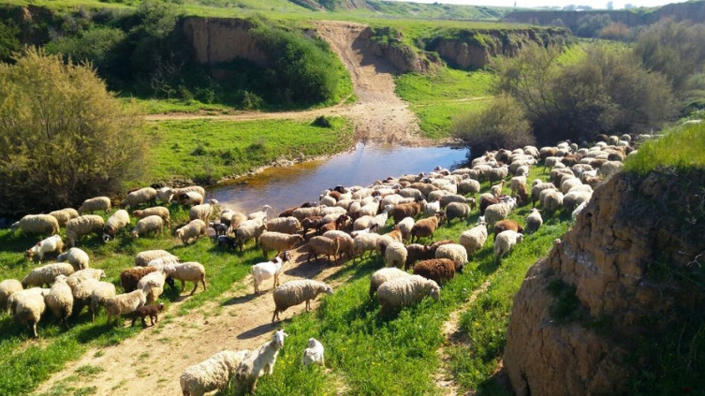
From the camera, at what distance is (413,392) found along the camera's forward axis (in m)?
8.49

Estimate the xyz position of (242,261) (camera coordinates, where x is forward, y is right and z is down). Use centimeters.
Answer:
(1754, -423, 246)

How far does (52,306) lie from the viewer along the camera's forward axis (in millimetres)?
12606

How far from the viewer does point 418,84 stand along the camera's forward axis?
58320mm

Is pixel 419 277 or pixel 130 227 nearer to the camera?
pixel 419 277

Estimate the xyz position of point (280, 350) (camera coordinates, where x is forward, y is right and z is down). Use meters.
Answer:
(10.54, -1.67, 3.55)

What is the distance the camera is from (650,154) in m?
6.97

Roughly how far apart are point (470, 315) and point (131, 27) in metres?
53.9

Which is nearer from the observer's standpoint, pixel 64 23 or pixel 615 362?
pixel 615 362

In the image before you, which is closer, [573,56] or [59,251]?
[59,251]

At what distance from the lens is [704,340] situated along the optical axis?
6055mm

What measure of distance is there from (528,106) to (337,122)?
17676 millimetres

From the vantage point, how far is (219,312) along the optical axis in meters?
13.6

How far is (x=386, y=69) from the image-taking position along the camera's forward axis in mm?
61478

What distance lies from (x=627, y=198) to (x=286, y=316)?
30.7 feet

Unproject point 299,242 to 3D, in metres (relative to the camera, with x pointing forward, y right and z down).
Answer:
(19.36, -2.28, 1.92)

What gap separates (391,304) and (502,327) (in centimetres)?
284

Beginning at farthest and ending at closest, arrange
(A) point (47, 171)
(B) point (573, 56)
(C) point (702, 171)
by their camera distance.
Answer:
1. (B) point (573, 56)
2. (A) point (47, 171)
3. (C) point (702, 171)

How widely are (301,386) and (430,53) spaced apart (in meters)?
62.9

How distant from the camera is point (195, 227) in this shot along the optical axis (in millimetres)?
19259

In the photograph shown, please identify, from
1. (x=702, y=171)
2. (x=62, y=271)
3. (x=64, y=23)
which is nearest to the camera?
(x=702, y=171)

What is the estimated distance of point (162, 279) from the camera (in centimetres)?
1407

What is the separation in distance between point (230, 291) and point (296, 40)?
1660 inches
